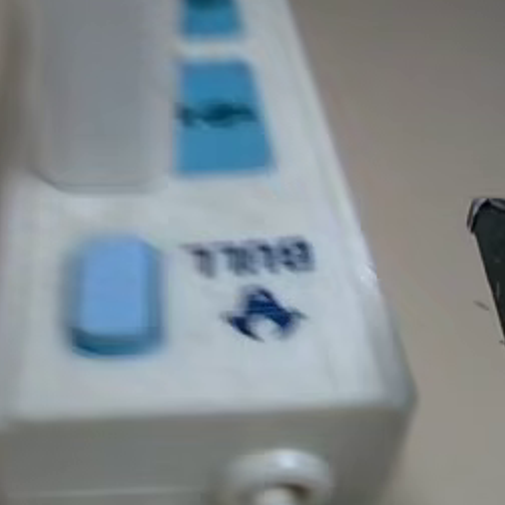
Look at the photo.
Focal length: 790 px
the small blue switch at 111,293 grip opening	0.014 meters
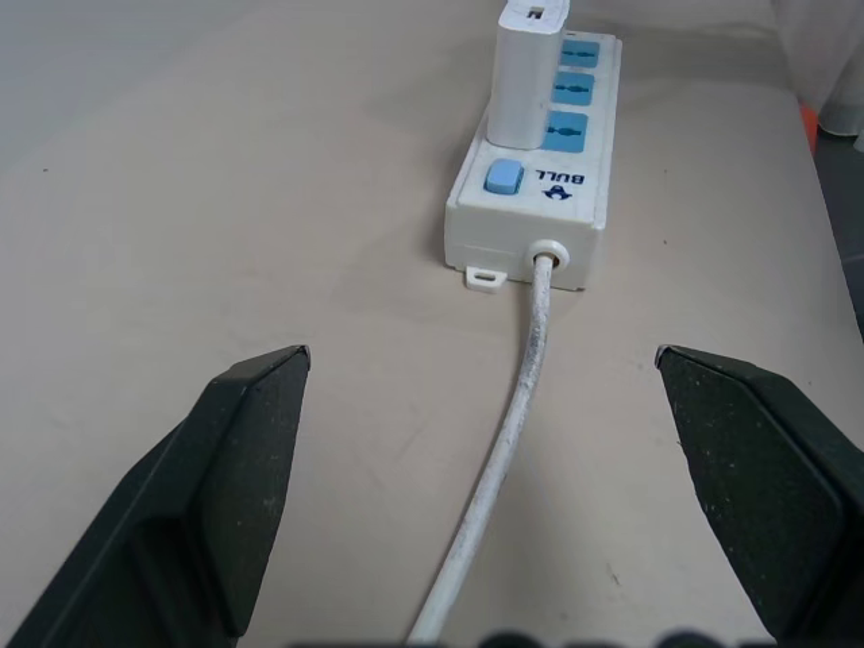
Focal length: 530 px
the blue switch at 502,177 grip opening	0.012 meters
